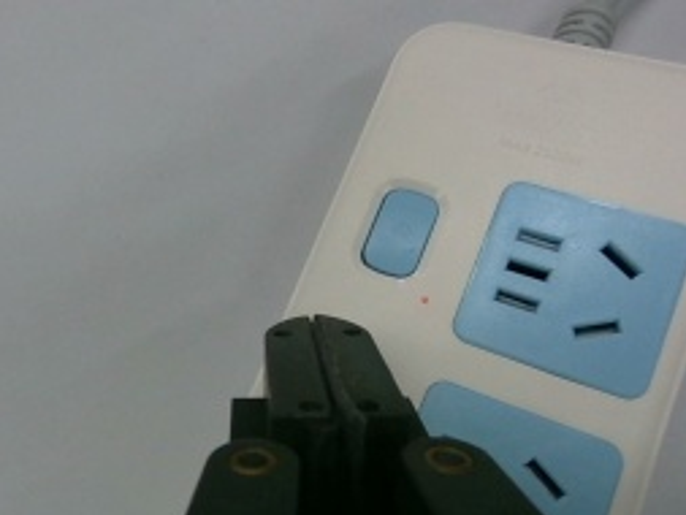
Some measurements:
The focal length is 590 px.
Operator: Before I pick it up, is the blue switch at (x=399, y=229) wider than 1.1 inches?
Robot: No.
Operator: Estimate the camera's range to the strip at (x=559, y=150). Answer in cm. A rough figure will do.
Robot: 11 centimetres.
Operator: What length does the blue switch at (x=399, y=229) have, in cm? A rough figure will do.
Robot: 2 centimetres.
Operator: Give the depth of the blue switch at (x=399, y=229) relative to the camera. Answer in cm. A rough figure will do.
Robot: 12 centimetres.
